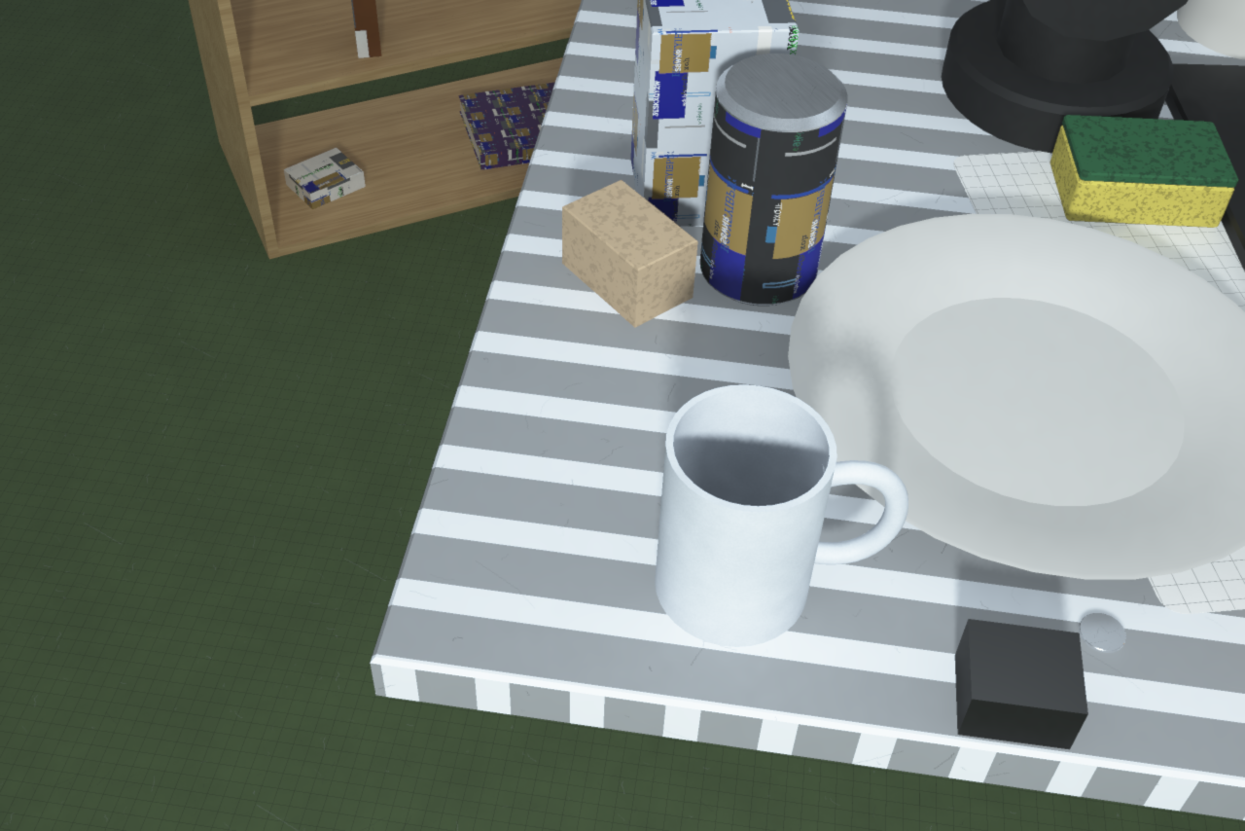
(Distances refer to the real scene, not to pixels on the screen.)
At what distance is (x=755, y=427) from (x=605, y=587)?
10.1cm

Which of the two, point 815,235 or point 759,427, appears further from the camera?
point 815,235

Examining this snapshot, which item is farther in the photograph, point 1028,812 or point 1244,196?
point 1028,812

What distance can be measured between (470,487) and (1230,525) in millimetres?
356

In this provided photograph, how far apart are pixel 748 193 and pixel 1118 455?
0.226 metres

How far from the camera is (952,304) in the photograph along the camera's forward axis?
75.9 centimetres

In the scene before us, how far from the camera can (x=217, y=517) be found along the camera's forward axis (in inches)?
59.64

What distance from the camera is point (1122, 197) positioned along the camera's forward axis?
80.3 centimetres

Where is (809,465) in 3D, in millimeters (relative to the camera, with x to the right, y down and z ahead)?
(80, 21, 593)

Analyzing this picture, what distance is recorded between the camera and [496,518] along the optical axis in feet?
2.140

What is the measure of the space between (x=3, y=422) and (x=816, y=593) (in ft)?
4.144

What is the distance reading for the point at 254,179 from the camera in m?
1.719

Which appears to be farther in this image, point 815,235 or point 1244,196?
point 1244,196

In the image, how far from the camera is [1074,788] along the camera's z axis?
58.9cm

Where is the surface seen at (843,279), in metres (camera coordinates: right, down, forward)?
(0.120, -0.074, 0.751)

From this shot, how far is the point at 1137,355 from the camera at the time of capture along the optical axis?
0.736 meters

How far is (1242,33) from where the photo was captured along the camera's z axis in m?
0.936
